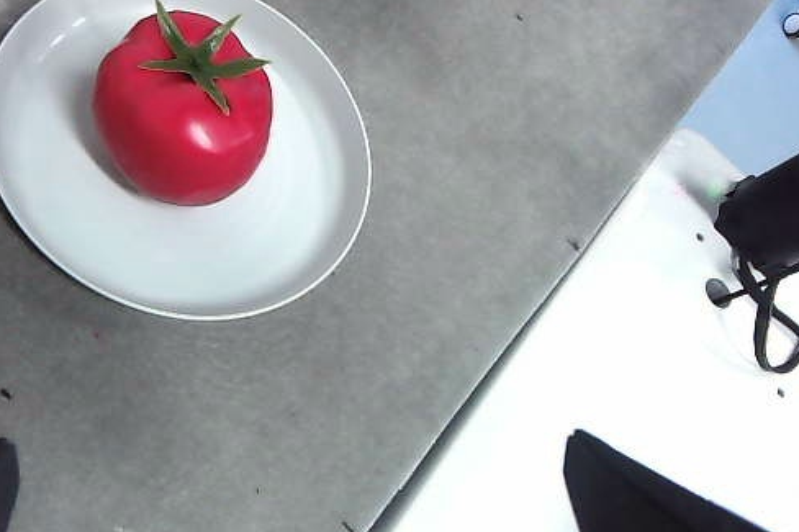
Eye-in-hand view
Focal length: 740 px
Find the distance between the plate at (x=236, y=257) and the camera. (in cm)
36
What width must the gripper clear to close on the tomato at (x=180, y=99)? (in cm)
8
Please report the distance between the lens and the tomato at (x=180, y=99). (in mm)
308
